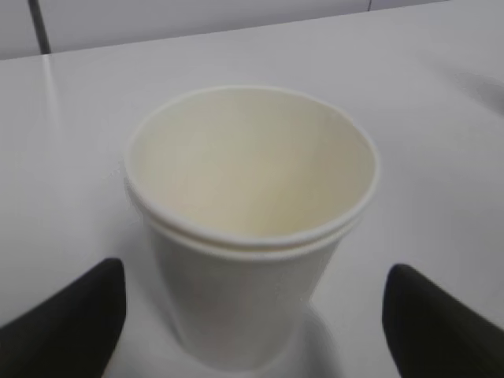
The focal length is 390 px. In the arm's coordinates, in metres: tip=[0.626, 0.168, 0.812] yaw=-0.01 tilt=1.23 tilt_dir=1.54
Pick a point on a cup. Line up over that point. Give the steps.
Cup: at (250, 224)
Going straight down, the gripper lands at: (251, 352)
Offset right in the picture ≈ -0.001 m
Offset up in the picture ≈ 0.050 m
Picture right, in the arm's axes = (cos(yaw), sin(yaw)) = (cos(-0.01), sin(-0.01)) = (1.000, -0.010)
Picture up, in the arm's axes = (-sin(yaw), cos(yaw)) = (0.010, 1.000)
Move = offset right × picture right + offset up × picture up = -0.001 × (1.000, -0.010) + 0.050 × (0.010, 1.000) = (-0.001, 0.050) m
Goal = tip + move = (0.626, 0.168) + (-0.001, 0.050) = (0.625, 0.218) m
Distance to move = √((-0.001)² + 0.050²) = 0.050 m
Lined up already (within 0.02 m)? 0.050 ≥ 0.02, so no
